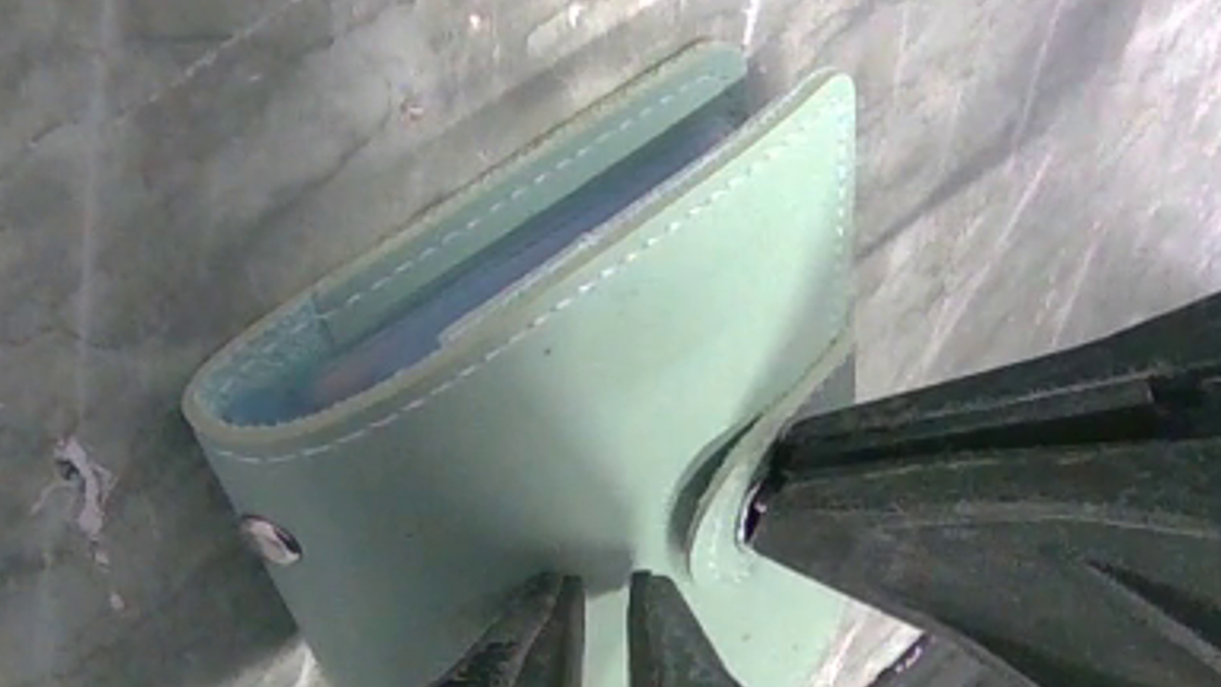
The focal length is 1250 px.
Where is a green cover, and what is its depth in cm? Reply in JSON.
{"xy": [583, 430], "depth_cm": 13.2}
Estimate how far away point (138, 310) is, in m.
0.108
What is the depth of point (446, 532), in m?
0.126
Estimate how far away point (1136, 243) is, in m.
0.270
